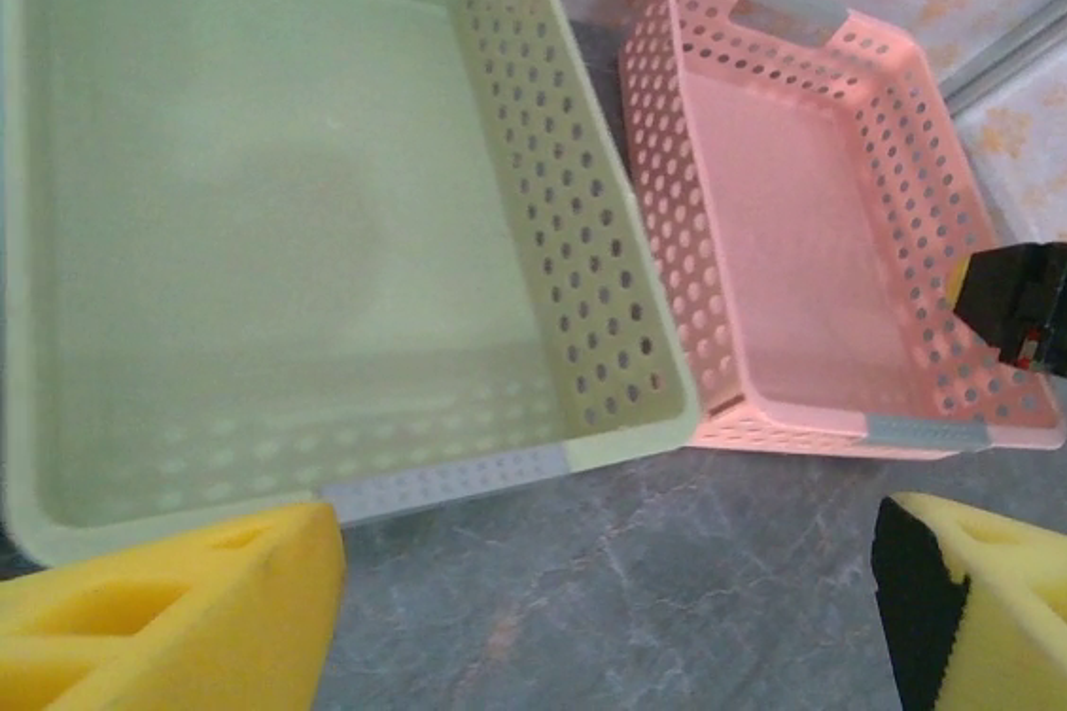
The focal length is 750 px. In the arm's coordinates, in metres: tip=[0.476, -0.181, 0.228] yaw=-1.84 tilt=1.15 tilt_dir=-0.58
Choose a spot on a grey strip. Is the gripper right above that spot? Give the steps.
Grey strip: pixel (367, 498)
Going straight down, the gripper lands at: (252, 675)
Error right in the picture ≈ 0.004 m
Error up in the picture ≈ 0.036 m
Picture right, in the arm's axes = (cos(yaw), sin(yaw)) = (cos(-1.84), sin(-1.84)) = (-0.266, -0.964)
Picture up, in the arm's axes = (-sin(yaw), cos(yaw)) = (0.964, -0.266)
Move = error right * picture right + error up * picture up = 0.004 * (-0.266, -0.964) + 0.036 * (0.964, -0.266) = (0.034, -0.013) m
Goal = tip + move = (0.476, -0.181) + (0.034, -0.013) = (0.510, -0.194) m
Length of the move = sqrt(0.034^2 + (-0.013)^2) = 0.036 m
Lined up (within 0.02 m)? 0.036 >= 0.02, so no
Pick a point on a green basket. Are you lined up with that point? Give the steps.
Green basket: pixel (330, 252)
Going straight down, the gripper lands at: (252, 675)
Error right in the picture ≈ -0.008 m, after correcting for the viewing angle (in raw pixels, the point is right of the landing spot)
Error up in the picture ≈ 0.158 m
Picture right, in the arm's axes = (cos(yaw), sin(yaw)) = (cos(-1.84), sin(-1.84)) = (-0.266, -0.964)
Picture up, in the arm's axes = (-sin(yaw), cos(yaw)) = (0.964, -0.266)
Move = error right * picture right + error up * picture up = -0.008 * (-0.266, -0.964) + 0.158 * (0.964, -0.266) = (0.154, -0.034) m
Goal = tip + move = (0.476, -0.181) + (0.154, -0.034) = (0.630, -0.215) m
Length of the move = sqrt(0.154^2 + (-0.034)^2) = 0.158 m
Lined up (within 0.02 m)? 0.158 >= 0.02, so no
